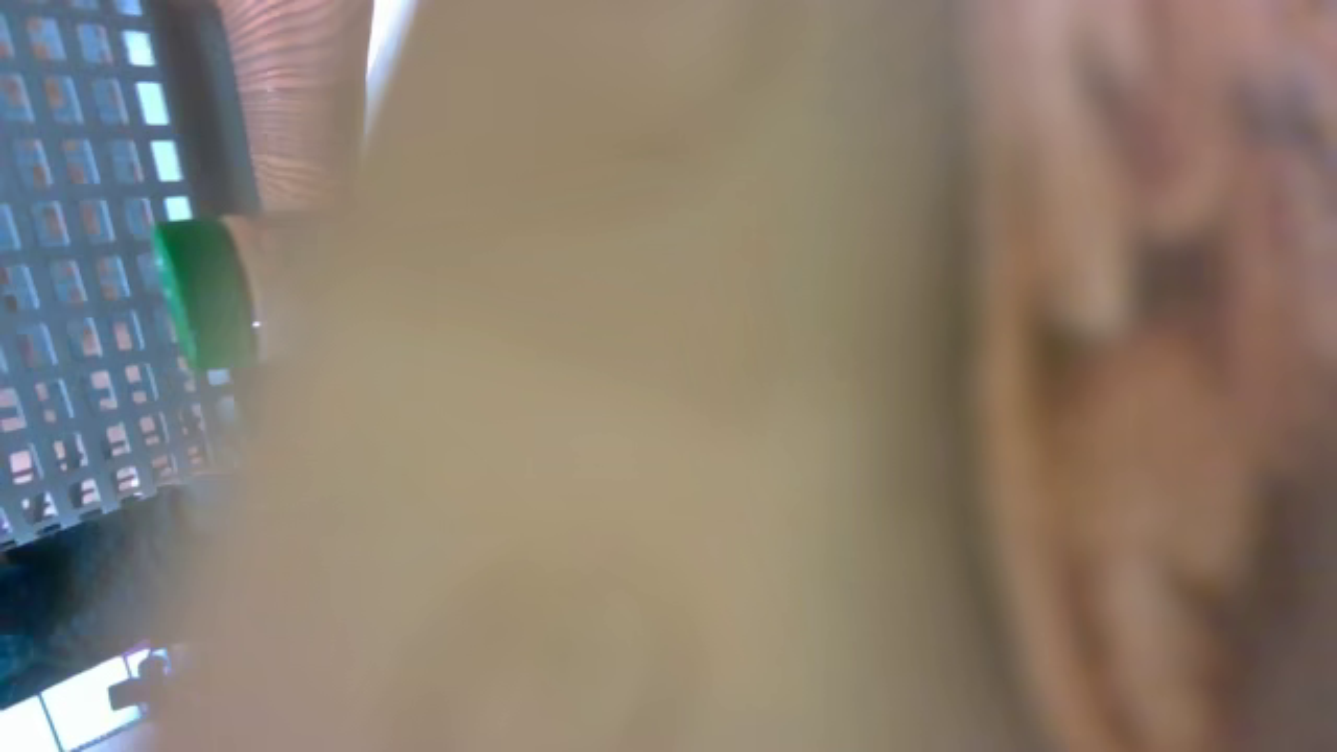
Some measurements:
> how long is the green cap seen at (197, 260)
61 millimetres.
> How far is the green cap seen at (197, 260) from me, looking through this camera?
267 millimetres.
